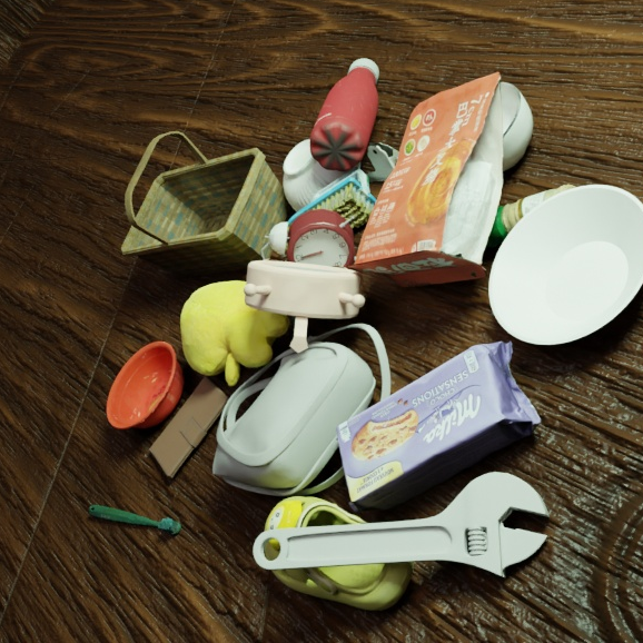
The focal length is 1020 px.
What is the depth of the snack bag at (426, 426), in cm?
98.1
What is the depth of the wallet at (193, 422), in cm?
129.3
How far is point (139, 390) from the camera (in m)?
1.344
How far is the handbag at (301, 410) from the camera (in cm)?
114.5
